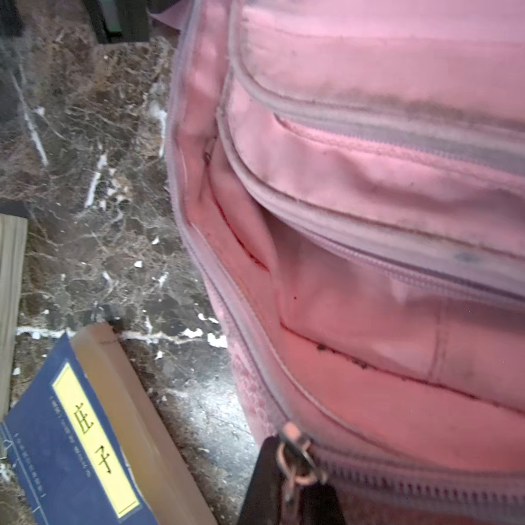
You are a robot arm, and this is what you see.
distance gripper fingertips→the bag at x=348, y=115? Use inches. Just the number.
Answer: 4.1
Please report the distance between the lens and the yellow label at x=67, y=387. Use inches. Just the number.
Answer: 7.8
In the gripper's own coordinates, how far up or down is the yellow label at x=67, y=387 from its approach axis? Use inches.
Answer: down 2.4
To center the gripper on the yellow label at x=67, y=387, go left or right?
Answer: left
